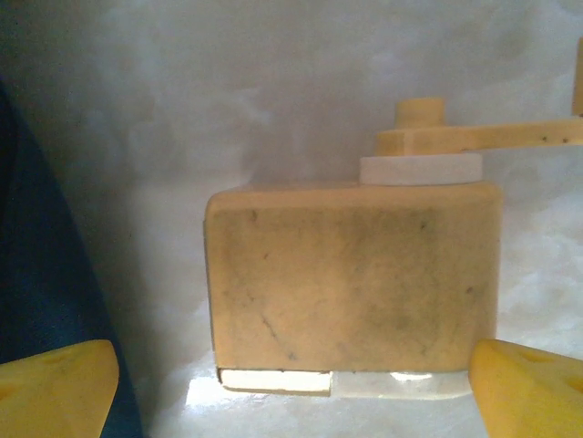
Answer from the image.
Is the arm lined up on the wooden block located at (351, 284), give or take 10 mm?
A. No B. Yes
A
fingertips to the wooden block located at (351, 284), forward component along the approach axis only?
0.4 in
